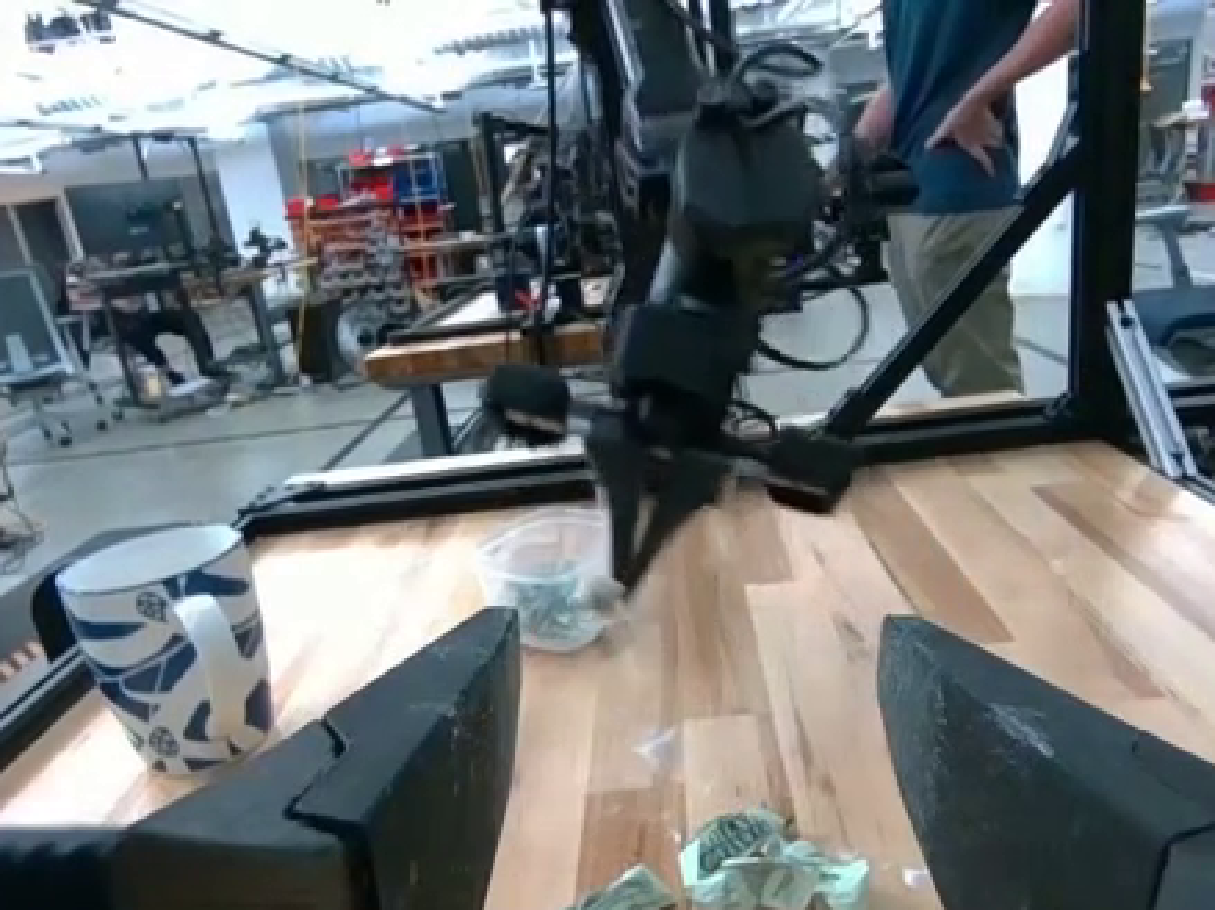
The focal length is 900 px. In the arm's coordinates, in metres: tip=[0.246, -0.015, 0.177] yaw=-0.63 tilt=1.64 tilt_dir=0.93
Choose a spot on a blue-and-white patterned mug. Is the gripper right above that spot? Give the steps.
Blue-and-white patterned mug: at (161, 593)
Going straight down, the gripper lands: below the picture
Gap right in the picture: about -0.235 m
Gap up in the picture: about 0.277 m
Picture right, in the arm's axes = (cos(yaw), sin(yaw)) = (cos(-0.63), sin(-0.63)) = (0.808, -0.589)
Picture up, in the arm's axes = (-sin(yaw), cos(yaw)) = (0.589, 0.808)
Move = gap right * picture right + gap up * picture up = -0.235 * (0.808, -0.589) + 0.277 * (0.589, 0.808) = (-0.027, 0.362) m
Goal = tip + move = (0.246, -0.015) + (-0.027, 0.362) = (0.219, 0.347) m
Distance to move = sqrt((-0.027)^2 + 0.362^2) = 0.363 m
Lined up (within 0.02 m)? 0.363 >= 0.02, so no
